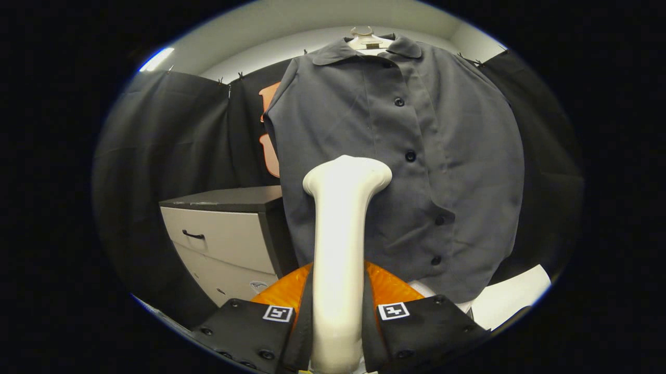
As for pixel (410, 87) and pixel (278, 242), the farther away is pixel (278, 242).
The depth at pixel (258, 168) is 1096 millimetres.
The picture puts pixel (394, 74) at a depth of 204 millimetres.
